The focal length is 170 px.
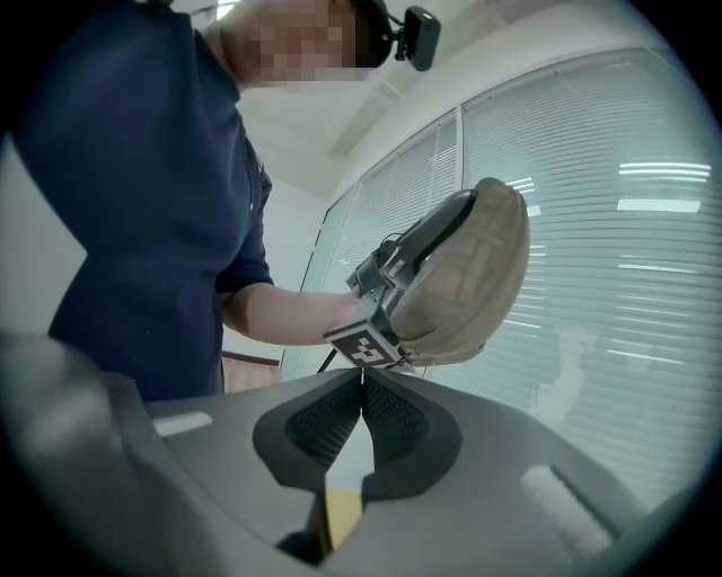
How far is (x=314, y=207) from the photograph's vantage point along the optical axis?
2262 millimetres

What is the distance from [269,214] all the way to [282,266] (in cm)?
72.9

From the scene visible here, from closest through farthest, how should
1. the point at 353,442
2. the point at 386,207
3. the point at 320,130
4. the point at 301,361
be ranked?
the point at 353,442 < the point at 386,207 < the point at 301,361 < the point at 320,130

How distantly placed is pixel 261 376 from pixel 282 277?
4.742 feet

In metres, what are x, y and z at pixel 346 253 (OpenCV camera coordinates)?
(-0.101, -0.220, 1.087)

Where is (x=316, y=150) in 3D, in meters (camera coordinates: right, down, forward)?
(-0.693, -2.057, 2.111)

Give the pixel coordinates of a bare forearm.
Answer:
(288, 314)

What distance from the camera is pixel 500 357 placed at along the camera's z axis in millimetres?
314

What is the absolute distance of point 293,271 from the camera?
2257 mm

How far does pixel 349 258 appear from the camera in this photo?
104.4cm

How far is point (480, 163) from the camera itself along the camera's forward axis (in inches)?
16.71

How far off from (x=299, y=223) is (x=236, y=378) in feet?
7.780

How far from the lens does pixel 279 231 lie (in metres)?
2.102

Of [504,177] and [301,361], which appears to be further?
[301,361]

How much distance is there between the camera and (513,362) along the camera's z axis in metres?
0.286

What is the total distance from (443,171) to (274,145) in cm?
261.3

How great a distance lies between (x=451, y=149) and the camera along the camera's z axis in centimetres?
51.7

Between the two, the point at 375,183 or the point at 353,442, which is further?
the point at 375,183
